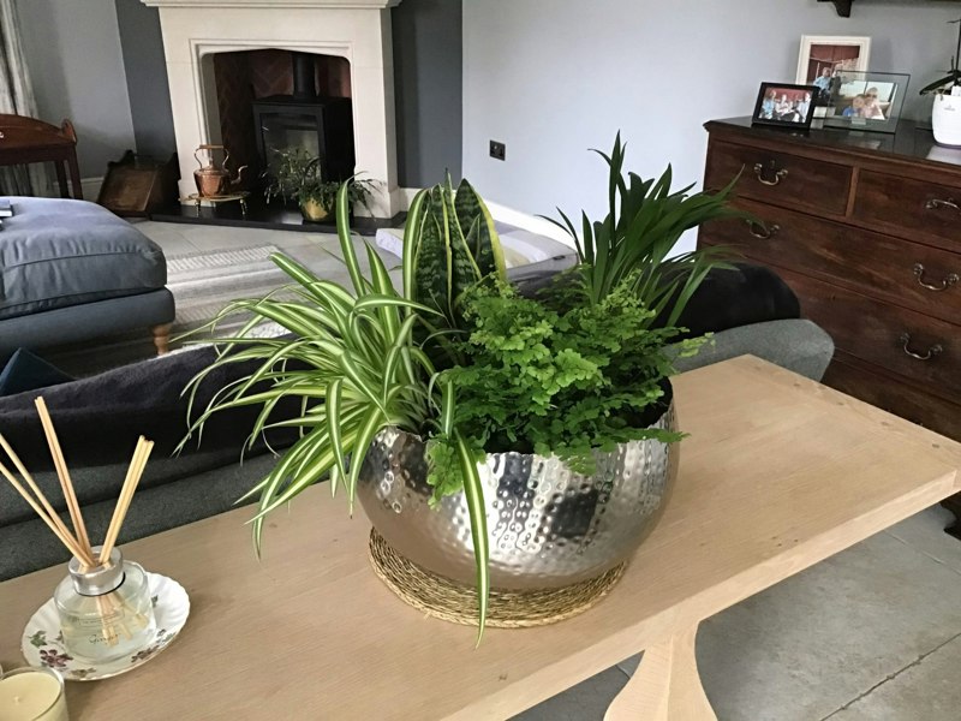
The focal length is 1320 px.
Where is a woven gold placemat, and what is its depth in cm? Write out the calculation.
Position in the image: (465, 596)
Opposite edges: (378, 577), (597, 601)
Apparent span = √((597 − 378)² + (601 − 577)²) = 220 px
True span ≈ 21.0 cm
Distance = focal length × true span ÷ apparent span = 1320 × 21.0 ÷ 220 = 126.0 cm
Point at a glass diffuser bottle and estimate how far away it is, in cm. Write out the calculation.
Position in the image: (106, 608)
Opposite edges: (94, 548), (114, 660)
Apparent span = √((114 − 94)² + (660 − 548)²) = 114 px
True span ≈ 10.2 cm
Distance = focal length × true span ÷ apparent span = 1320 × 10.2 ÷ 114 = 118.1 cm
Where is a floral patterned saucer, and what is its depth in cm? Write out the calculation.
Position in the image: (93, 671)
Opposite edges: (24, 657), (189, 611)
Apparent span = √((189 − 24)² + (657 − 611)²) = 171 px
True span ≈ 15.7 cm
Distance = focal length × true span ÷ apparent span = 1320 × 15.7 ÷ 171 = 121.2 cm
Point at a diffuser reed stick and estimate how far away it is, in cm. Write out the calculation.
Position in the image: (64, 476)
Opposite edges: (39, 397), (91, 558)
Apparent span = √((91 − 39)² + (558 − 397)²) = 169 px
True span ≈ 14.8 cm
Distance = focal length × true span ÷ apparent span = 1320 × 14.8 ÷ 169 = 115.6 cm
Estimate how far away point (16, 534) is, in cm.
138.3
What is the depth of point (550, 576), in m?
1.21
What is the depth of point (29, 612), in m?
1.25
